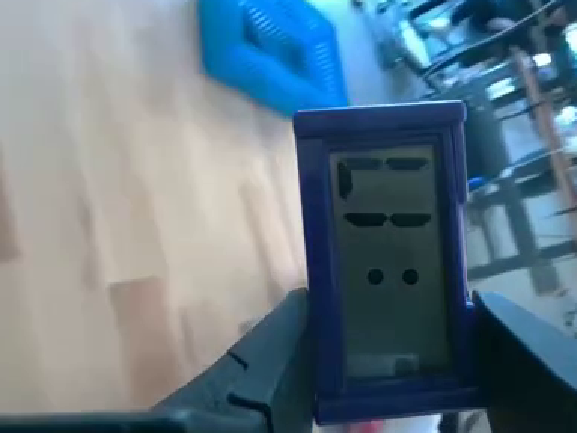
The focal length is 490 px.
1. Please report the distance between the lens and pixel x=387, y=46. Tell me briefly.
3267 mm or so.
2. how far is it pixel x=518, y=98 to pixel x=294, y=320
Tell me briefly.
~3105 mm
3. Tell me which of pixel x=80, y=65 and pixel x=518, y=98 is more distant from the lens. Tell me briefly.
pixel x=518, y=98
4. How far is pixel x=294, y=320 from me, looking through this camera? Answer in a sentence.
The depth is 87 mm.
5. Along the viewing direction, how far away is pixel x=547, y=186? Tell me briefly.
Roughly 2870 mm from the viewpoint.
